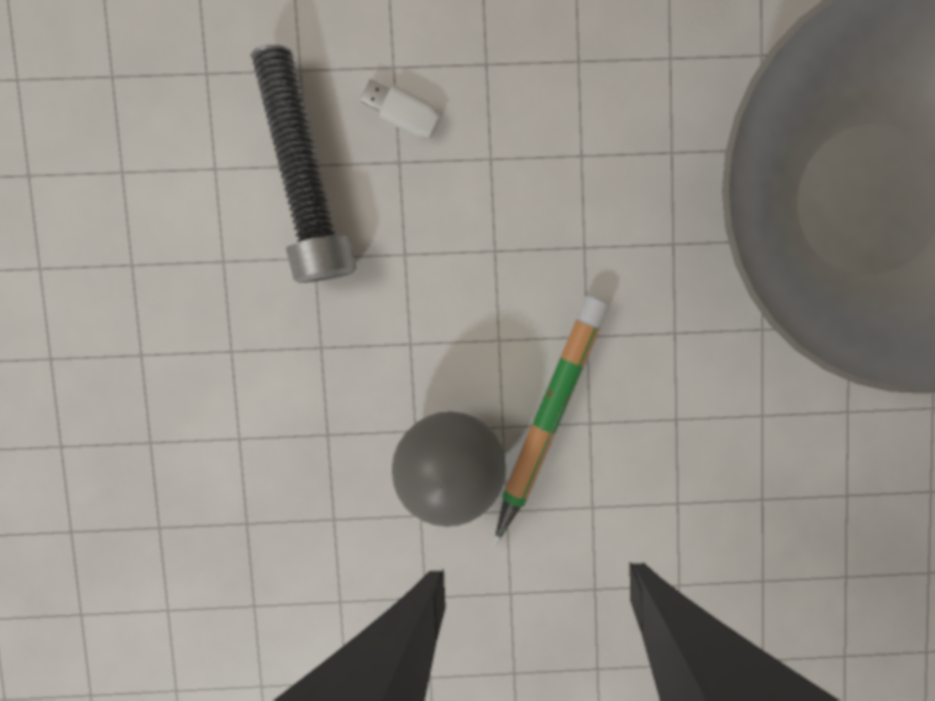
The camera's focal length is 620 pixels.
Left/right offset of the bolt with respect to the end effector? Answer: Left by 112 mm.
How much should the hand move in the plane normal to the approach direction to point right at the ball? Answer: Left by 38 mm; up by 1 mm.
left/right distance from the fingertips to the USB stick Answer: Left by 65 mm.
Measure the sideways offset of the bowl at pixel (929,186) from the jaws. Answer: Right by 209 mm.
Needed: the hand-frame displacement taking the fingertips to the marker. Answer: Right by 10 mm; up by 19 mm; forward by 154 mm.
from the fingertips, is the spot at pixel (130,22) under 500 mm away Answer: Yes.
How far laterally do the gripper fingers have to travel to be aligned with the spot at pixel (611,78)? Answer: Right by 41 mm.
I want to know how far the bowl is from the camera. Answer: 324 mm.
